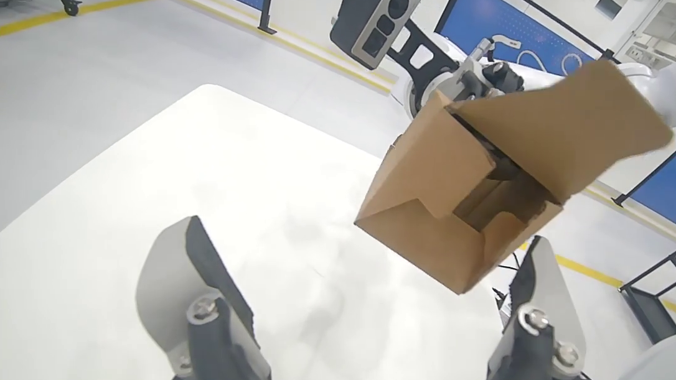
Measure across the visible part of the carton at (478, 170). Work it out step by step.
True size ~ 12.5 cm
Edges: (381, 242), (618, 69)
Apparent size = sqrt((618 - 381)**2 + (242 - 69)**2) = 293 px
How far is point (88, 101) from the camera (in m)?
1.212
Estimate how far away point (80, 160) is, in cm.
101.1
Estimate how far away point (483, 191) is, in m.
0.156
